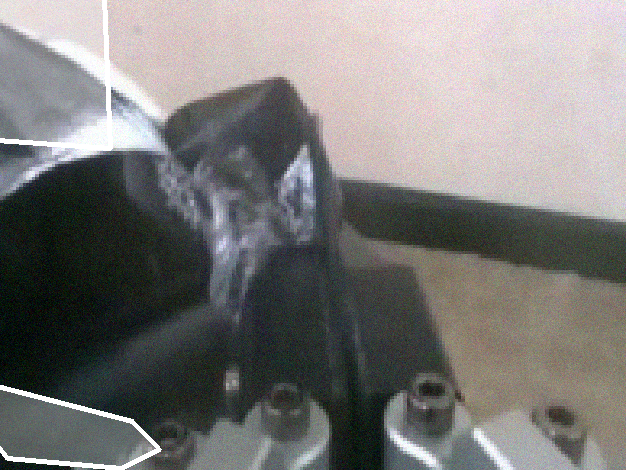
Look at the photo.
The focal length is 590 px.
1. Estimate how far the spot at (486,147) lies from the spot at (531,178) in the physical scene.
5.1cm
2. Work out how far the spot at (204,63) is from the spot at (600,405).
41.4cm
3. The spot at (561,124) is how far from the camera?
49.4cm
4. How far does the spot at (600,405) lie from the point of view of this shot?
52.6cm
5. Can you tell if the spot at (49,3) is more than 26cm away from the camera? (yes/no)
Yes
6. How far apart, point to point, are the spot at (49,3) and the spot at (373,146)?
30.5cm
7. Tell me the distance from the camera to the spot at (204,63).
51.6cm
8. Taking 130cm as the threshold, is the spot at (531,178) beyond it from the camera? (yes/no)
No
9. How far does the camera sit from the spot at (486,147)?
52.4cm
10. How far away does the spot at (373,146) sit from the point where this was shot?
54.7cm
